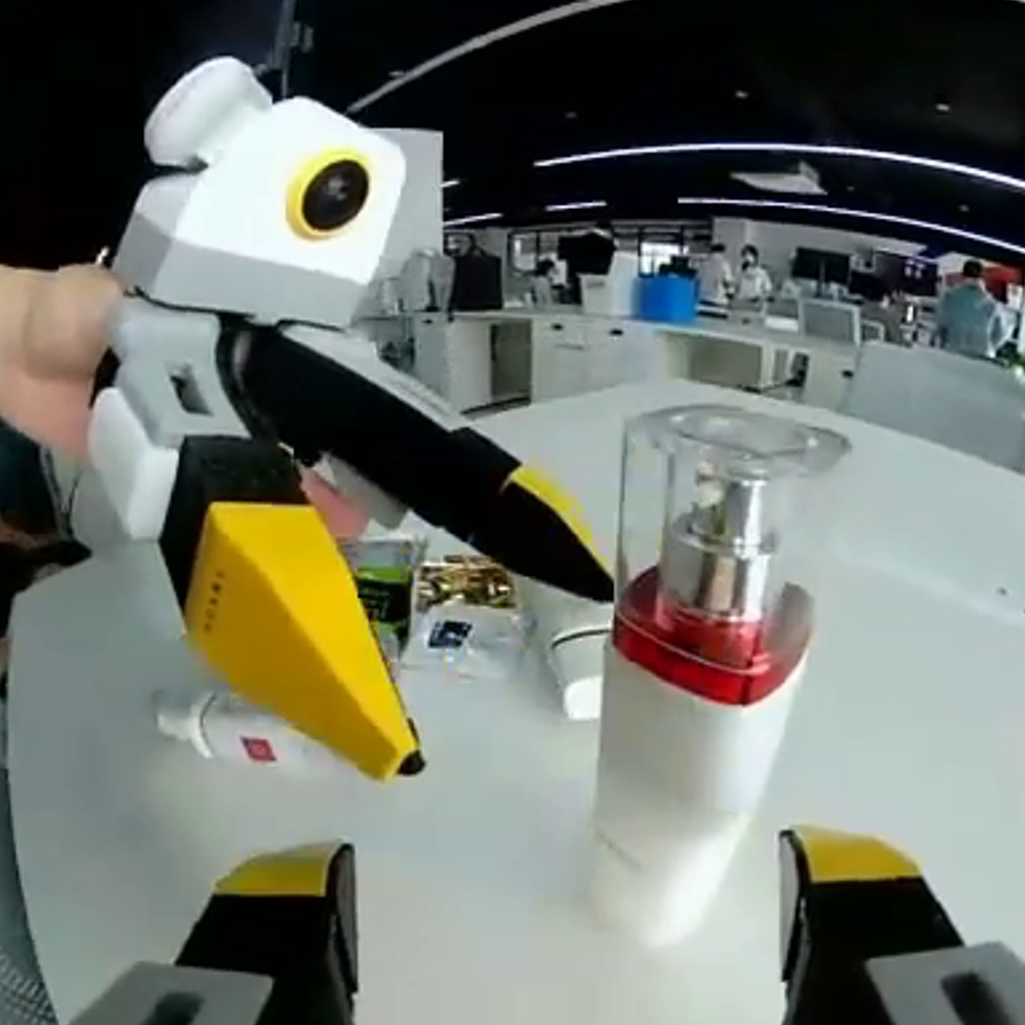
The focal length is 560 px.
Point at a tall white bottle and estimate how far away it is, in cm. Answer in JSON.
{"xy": [711, 623], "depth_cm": 10.4}
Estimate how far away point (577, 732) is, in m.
0.256
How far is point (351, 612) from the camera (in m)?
0.084
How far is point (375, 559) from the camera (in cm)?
39.3
